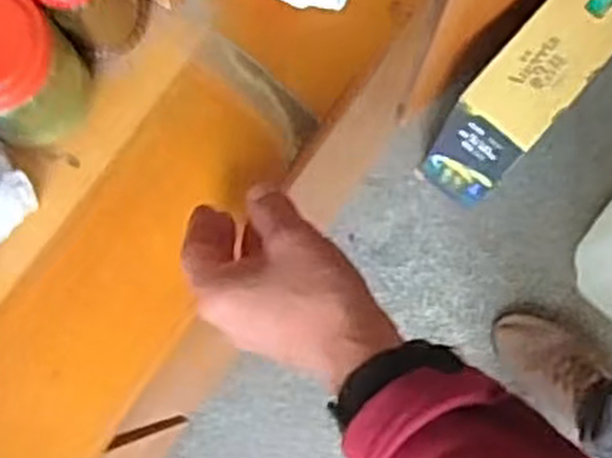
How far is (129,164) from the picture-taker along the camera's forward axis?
1.866 feet

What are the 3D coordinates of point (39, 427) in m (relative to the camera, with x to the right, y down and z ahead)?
(-0.164, 0.122, 0.544)

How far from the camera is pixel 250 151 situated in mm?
590

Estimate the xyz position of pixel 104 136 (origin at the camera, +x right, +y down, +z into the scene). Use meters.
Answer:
(-0.129, -0.060, 0.567)

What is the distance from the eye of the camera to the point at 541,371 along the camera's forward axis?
1180 mm

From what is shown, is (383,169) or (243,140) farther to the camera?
(383,169)

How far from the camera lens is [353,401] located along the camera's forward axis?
1.280 ft

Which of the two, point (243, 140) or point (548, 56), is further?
point (548, 56)

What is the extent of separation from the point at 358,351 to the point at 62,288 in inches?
9.03

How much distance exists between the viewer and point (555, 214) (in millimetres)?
1261

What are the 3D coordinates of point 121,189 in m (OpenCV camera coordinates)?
(-0.118, -0.026, 0.566)

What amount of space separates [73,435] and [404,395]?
261 mm

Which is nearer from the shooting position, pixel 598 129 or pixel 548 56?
pixel 548 56

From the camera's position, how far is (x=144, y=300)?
560 millimetres

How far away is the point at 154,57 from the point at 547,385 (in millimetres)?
814

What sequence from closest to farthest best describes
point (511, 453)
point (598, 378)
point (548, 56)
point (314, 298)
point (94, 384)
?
1. point (511, 453)
2. point (314, 298)
3. point (94, 384)
4. point (548, 56)
5. point (598, 378)

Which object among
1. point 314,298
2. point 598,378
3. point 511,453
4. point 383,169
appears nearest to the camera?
point 511,453

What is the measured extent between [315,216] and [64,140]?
667 mm

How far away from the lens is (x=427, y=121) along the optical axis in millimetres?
1241

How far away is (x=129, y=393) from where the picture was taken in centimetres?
55.6

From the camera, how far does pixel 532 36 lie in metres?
0.939

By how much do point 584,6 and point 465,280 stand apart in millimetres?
430

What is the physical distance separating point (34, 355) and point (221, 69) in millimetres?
217
